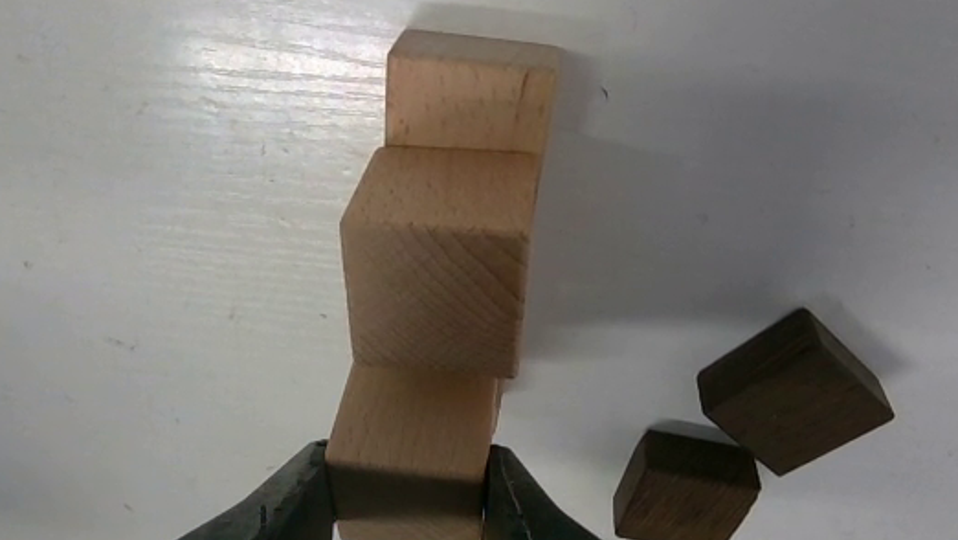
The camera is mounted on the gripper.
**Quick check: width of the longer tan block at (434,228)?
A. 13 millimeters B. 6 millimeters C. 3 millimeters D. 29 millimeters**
D.

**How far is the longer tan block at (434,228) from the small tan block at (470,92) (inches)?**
1.2 inches.

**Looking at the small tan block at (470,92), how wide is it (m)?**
0.019 meters.

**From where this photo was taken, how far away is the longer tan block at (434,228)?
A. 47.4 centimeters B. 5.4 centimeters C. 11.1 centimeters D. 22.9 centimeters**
C.

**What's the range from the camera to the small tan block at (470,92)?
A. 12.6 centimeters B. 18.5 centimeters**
A.

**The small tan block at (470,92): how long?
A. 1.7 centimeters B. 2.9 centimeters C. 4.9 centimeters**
B.

